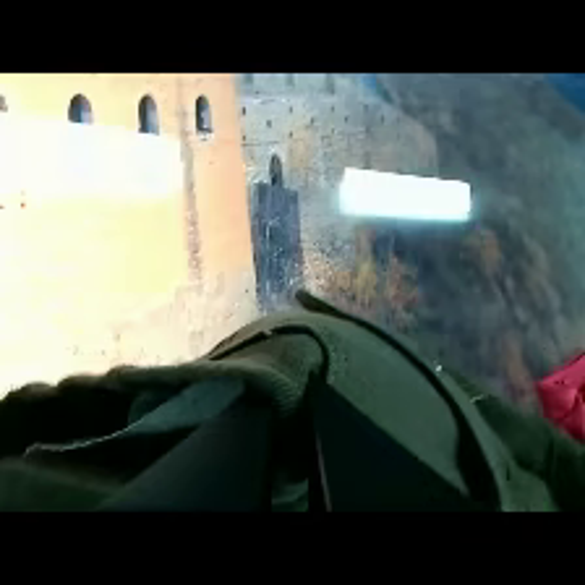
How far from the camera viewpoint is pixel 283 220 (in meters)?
0.47

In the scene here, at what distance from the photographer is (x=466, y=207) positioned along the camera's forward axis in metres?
0.60

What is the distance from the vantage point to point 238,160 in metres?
0.45

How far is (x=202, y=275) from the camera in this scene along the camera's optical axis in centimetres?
42.2

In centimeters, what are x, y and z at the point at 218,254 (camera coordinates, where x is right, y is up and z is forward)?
(-3.7, 3.3, 43.1)

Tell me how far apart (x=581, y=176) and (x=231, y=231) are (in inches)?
19.85

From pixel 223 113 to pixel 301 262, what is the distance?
12.2cm

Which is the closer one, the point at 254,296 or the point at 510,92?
the point at 254,296

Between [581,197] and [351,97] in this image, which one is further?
[581,197]

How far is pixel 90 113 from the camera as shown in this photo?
15.03 inches

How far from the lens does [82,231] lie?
375 mm

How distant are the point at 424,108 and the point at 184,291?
1.000ft

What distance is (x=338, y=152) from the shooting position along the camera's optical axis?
0.50 m

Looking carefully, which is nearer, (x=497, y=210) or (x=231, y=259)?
(x=231, y=259)

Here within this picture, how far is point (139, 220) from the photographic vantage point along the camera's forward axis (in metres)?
0.40

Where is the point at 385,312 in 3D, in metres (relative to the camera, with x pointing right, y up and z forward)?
(0.095, -0.008, 0.528)

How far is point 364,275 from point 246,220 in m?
0.12

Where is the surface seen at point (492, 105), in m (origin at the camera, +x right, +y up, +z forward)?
(0.223, 0.200, 0.637)

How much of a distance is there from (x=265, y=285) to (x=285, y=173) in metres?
0.09

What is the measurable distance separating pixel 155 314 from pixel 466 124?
1.253 feet

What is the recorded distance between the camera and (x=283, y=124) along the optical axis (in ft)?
1.55
